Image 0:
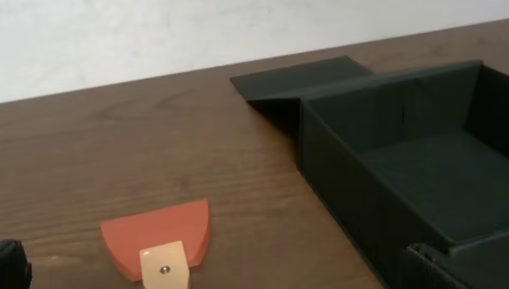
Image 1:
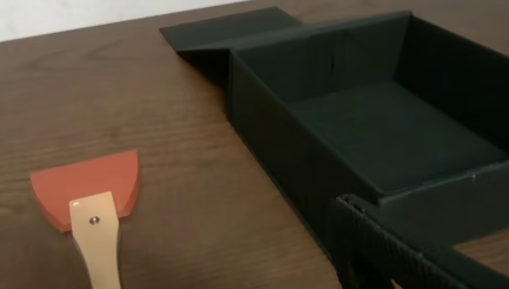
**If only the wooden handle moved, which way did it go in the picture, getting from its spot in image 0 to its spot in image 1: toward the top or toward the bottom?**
toward the top

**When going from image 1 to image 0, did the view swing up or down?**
up

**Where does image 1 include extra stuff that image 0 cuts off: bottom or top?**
bottom

